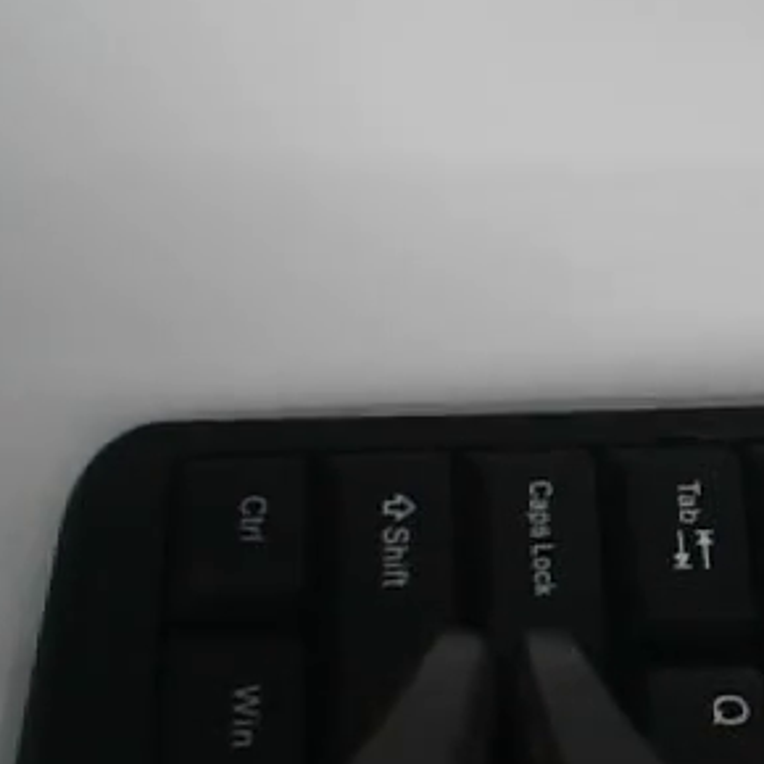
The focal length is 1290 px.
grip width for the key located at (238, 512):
17 millimetres.
